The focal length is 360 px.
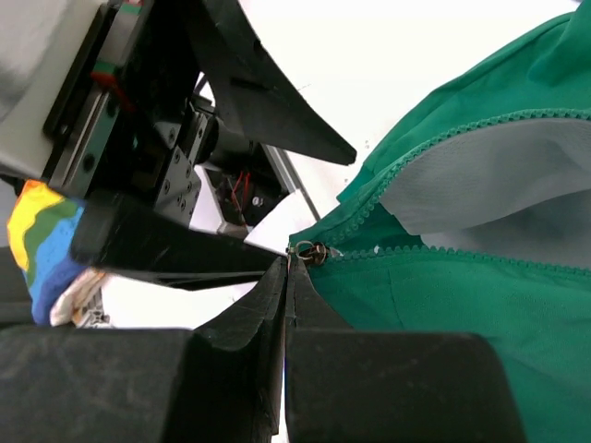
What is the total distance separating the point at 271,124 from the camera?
19.0cm

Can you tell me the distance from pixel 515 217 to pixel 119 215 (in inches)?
10.02

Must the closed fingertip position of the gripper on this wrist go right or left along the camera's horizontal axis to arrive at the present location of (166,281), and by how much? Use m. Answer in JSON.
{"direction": "left", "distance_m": 0.047}

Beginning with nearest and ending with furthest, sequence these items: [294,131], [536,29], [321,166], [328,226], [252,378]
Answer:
[252,378], [328,226], [294,131], [536,29], [321,166]

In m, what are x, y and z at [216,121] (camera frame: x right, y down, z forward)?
(-0.098, -0.109, 0.405)

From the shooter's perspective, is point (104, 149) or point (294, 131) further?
point (294, 131)

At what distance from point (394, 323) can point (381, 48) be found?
1.022 feet

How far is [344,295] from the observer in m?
0.14

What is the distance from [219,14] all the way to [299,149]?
8.4cm

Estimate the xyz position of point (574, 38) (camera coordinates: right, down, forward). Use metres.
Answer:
(0.161, -0.107, 0.213)

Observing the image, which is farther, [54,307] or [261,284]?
[54,307]

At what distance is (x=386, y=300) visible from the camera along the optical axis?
144 millimetres

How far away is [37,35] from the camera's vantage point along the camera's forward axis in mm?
98

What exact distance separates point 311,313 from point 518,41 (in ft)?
0.84

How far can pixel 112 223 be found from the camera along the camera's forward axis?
105mm

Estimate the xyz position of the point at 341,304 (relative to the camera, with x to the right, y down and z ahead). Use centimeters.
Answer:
(1.5, 3.4, 14.5)

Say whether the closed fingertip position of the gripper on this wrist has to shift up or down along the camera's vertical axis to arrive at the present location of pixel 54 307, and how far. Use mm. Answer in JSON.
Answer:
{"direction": "down", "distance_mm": 149}

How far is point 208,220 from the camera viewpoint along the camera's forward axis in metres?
0.51

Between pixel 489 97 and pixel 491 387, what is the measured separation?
0.28 meters

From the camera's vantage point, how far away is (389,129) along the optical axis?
34.1 centimetres

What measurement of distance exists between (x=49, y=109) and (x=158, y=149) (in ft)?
0.16

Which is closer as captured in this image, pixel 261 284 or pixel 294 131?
pixel 261 284

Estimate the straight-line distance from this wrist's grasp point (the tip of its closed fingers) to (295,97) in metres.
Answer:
0.08

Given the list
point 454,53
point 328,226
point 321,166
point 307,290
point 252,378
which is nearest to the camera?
point 252,378

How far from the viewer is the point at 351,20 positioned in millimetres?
400

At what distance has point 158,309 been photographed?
0.56m

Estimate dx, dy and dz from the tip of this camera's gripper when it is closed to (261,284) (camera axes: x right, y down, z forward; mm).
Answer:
(-7, 1, -40)
